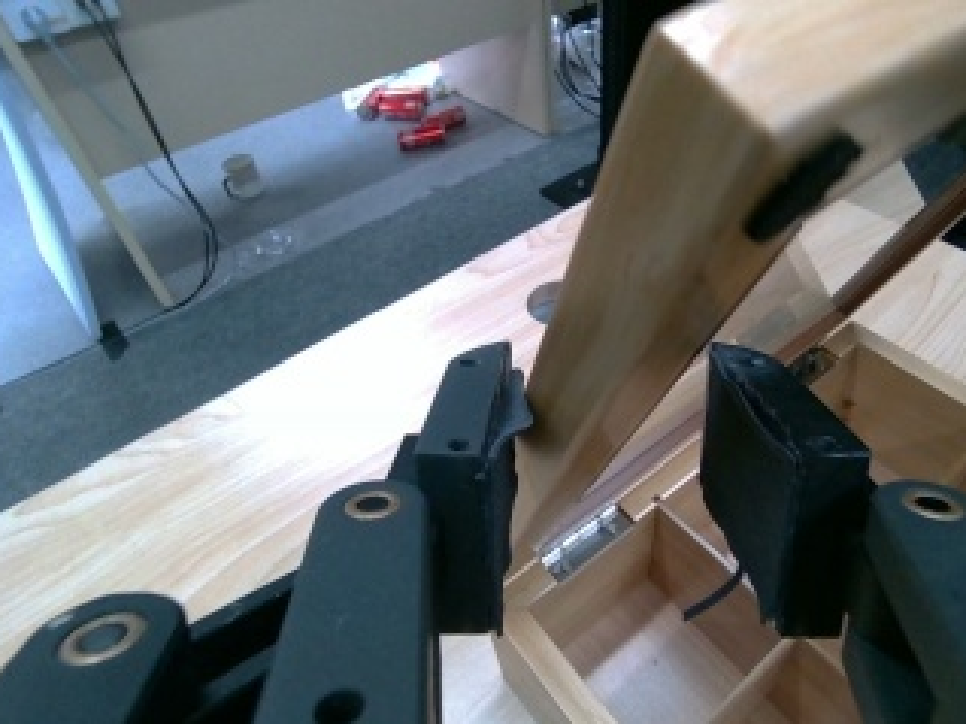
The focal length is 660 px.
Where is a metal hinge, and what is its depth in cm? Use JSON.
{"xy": [601, 531], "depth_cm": 25.9}
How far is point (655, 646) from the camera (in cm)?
29.1
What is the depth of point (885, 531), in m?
0.065
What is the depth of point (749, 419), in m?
0.085
